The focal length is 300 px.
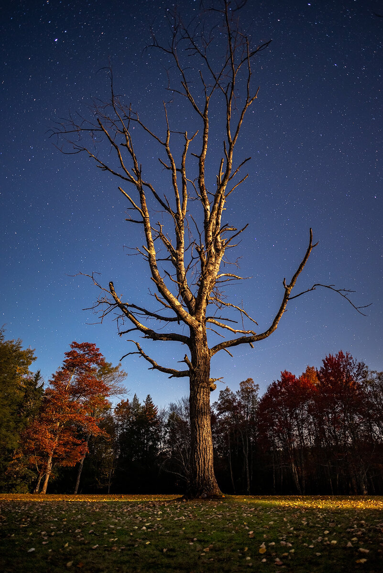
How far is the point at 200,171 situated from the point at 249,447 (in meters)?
34.8

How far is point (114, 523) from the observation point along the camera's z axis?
465 cm

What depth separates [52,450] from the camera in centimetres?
2180

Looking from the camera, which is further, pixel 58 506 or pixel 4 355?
pixel 4 355

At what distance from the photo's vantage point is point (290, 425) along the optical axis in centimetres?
2950

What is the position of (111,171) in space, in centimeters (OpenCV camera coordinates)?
(-269, -387, 1023)

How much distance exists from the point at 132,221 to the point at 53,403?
18.1 metres

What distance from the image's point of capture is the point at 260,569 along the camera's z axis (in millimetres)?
2832

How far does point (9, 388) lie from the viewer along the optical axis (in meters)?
21.7

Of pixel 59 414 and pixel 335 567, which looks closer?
pixel 335 567

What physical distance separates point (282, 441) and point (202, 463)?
27648 mm

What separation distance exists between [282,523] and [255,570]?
2013 millimetres

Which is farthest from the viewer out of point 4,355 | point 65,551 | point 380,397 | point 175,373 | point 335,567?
point 380,397

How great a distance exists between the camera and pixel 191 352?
28.5ft

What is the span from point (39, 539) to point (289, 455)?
31341 millimetres

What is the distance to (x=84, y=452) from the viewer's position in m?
23.7

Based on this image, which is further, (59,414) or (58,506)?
(59,414)

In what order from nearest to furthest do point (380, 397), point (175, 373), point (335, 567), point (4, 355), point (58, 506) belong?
1. point (335, 567)
2. point (58, 506)
3. point (175, 373)
4. point (4, 355)
5. point (380, 397)

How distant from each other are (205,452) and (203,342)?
2.77 metres

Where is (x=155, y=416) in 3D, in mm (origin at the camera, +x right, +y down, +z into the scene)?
(-5070, 18422, 42969)

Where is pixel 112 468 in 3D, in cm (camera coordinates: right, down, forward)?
(-872, 2003, 3338)

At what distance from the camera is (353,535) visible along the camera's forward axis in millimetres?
3539

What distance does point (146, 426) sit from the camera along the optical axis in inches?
1602
